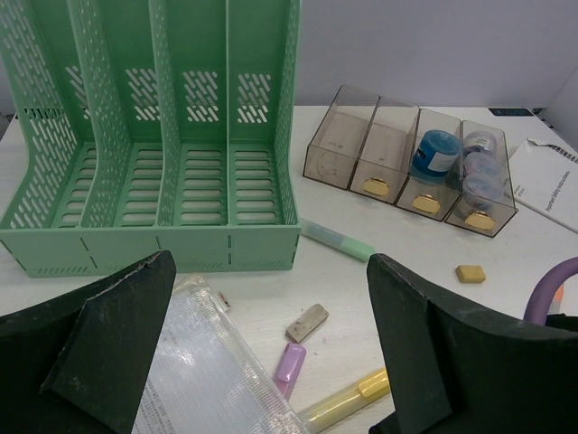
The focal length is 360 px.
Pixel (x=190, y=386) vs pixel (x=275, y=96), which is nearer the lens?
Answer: Going with pixel (x=190, y=386).
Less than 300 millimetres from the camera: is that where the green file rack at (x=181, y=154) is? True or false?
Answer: False
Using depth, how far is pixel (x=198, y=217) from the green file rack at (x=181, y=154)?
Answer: approx 141 millimetres
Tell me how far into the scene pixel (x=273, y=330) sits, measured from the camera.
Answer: That's 414 millimetres.
